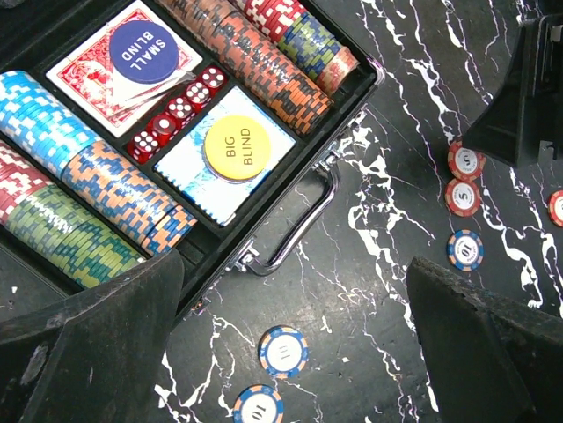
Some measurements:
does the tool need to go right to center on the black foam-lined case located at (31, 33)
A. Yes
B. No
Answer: B
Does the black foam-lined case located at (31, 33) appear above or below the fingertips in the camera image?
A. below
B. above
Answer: B
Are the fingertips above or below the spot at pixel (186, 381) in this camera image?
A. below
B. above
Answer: B
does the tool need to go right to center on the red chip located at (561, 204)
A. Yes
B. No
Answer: A
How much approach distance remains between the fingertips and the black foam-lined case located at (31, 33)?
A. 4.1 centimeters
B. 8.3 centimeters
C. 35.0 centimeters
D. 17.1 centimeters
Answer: D
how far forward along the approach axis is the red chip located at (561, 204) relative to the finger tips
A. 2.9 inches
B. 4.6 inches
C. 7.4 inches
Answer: C
